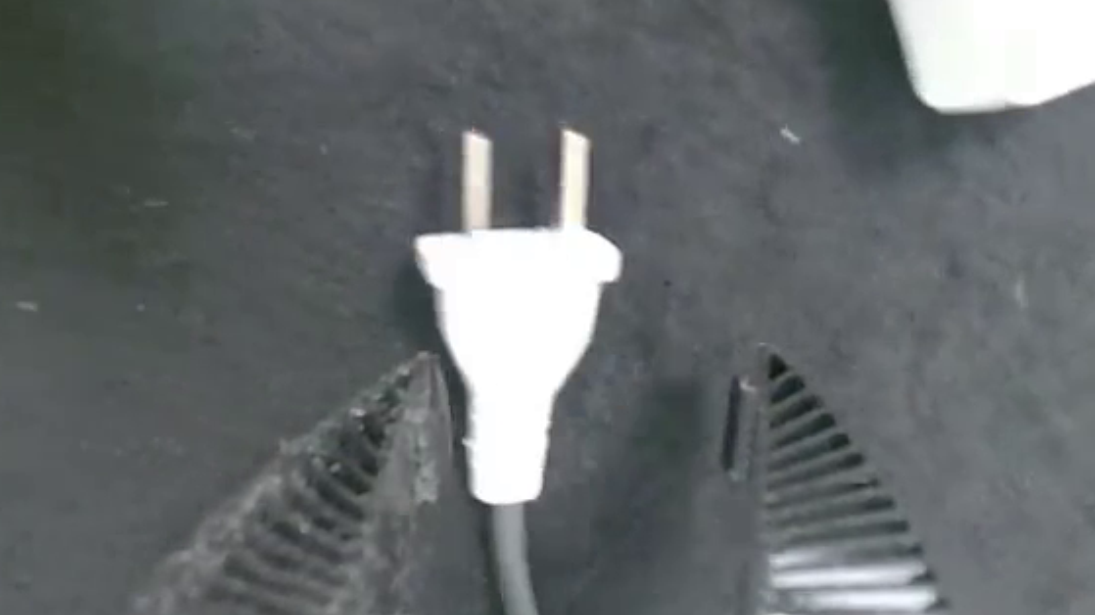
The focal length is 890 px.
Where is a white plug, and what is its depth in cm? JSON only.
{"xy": [516, 288], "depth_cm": 11.5}
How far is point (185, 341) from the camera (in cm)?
12.1
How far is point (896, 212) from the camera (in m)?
0.13
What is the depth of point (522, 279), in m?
0.12
